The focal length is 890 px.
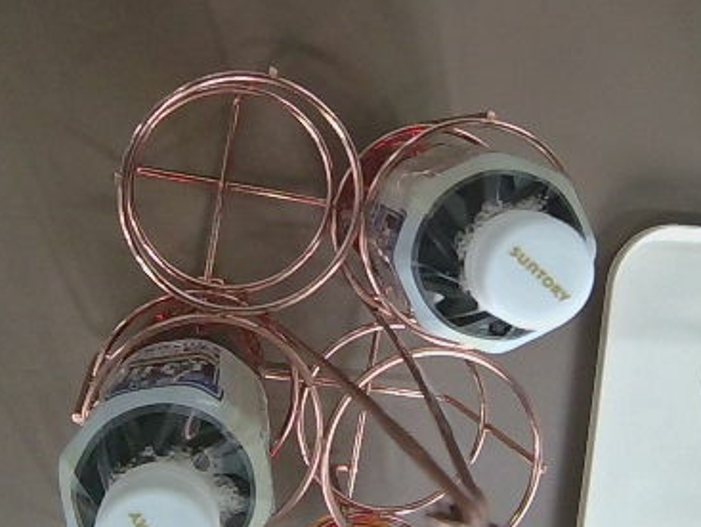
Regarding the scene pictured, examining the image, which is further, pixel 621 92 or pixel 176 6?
pixel 621 92

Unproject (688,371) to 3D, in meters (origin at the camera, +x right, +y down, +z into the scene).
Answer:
(0.188, 0.060, 0.503)

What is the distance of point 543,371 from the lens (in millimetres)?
483

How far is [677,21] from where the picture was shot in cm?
47.0

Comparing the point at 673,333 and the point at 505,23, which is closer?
the point at 505,23

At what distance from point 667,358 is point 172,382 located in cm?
30.6

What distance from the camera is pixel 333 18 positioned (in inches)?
16.73

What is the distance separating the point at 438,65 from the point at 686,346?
212mm

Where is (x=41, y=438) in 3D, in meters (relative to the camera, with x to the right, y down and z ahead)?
(-0.147, 0.083, 0.422)

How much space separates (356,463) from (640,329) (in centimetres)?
17.2

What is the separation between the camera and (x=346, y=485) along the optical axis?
462 mm

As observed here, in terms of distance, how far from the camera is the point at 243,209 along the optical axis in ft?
1.405

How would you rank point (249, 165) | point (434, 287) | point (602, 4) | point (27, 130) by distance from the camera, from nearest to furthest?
point (434, 287)
point (27, 130)
point (249, 165)
point (602, 4)

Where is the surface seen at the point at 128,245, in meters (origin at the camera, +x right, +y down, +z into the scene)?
(-0.104, -0.009, 0.415)

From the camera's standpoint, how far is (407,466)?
470mm

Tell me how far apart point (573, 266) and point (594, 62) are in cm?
22.0

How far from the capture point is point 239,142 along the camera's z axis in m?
0.423

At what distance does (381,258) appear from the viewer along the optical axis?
0.350 m

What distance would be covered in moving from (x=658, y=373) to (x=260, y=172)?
0.813 feet

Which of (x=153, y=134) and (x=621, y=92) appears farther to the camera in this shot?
(x=621, y=92)

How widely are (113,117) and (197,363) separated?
0.461 feet

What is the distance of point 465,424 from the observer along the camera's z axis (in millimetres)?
477

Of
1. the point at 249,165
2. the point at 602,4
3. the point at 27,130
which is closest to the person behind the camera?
the point at 27,130
